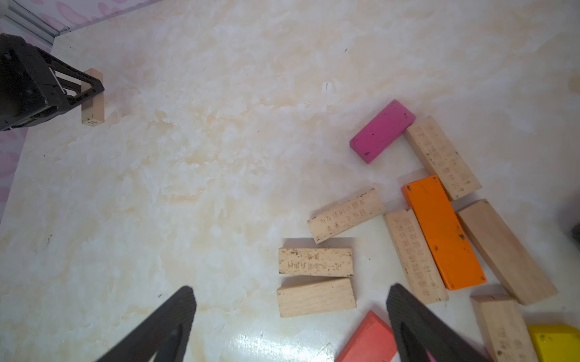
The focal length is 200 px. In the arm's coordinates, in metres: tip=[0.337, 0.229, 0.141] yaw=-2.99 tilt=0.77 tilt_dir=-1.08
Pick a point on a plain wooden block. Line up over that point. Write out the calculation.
Plain wooden block: pixel (327, 296)
Where the gripper would land: (324, 267)
Offset right in the picture ≈ 0.002 m
Offset up in the picture ≈ -0.025 m
Picture right, in the arm's axes = (cos(yaw), sin(yaw)) = (cos(-2.99), sin(-2.99)) = (-0.989, -0.151)
Picture up, in the arm's axes = (-sin(yaw), cos(yaw)) = (0.151, -0.989)
Move = offset right * picture right + offset up * picture up = 0.002 * (-0.989, -0.151) + (-0.025) * (0.151, -0.989) = (-0.006, 0.024) m
Goal = tip + move = (0.337, 0.229) + (-0.006, 0.024) = (0.331, 0.253) m
Distance to move = sqrt((-0.006)^2 + 0.024^2) = 0.025 m
Lined up before the move (within 0.02 m)? 0.025 >= 0.02, so no
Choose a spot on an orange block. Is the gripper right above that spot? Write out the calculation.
Orange block: pixel (456, 260)
Where the gripper would land: (324, 267)
Offset right in the picture ≈ 0.112 m
Offset up in the picture ≈ 0.009 m
Picture right, in the arm's axes = (cos(yaw), sin(yaw)) = (cos(-2.99), sin(-2.99)) = (-0.989, -0.151)
Picture up, in the arm's axes = (-sin(yaw), cos(yaw)) = (0.151, -0.989)
Move = offset right * picture right + offset up * picture up = 0.112 * (-0.989, -0.151) + 0.009 * (0.151, -0.989) = (-0.109, -0.026) m
Goal = tip + move = (0.337, 0.229) + (-0.109, -0.026) = (0.228, 0.203) m
Distance to move = sqrt((-0.109)^2 + (-0.026)^2) = 0.112 m
Lined up (within 0.02 m)? 0.112 >= 0.02, so no
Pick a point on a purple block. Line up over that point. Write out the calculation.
Purple block: pixel (387, 126)
Where the gripper would land: (324, 267)
Offset right in the picture ≈ 0.069 m
Offset up in the picture ≈ 0.129 m
Picture right, in the arm's axes = (cos(yaw), sin(yaw)) = (cos(-2.99), sin(-2.99)) = (-0.989, -0.151)
Picture up, in the arm's axes = (-sin(yaw), cos(yaw)) = (0.151, -0.989)
Move = offset right * picture right + offset up * picture up = 0.069 * (-0.989, -0.151) + 0.129 * (0.151, -0.989) = (-0.049, -0.138) m
Goal = tip + move = (0.337, 0.229) + (-0.049, -0.138) = (0.288, 0.091) m
Distance to move = sqrt((-0.049)^2 + (-0.138)^2) = 0.146 m
Lined up before the move (within 0.02 m)? 0.146 >= 0.02, so no
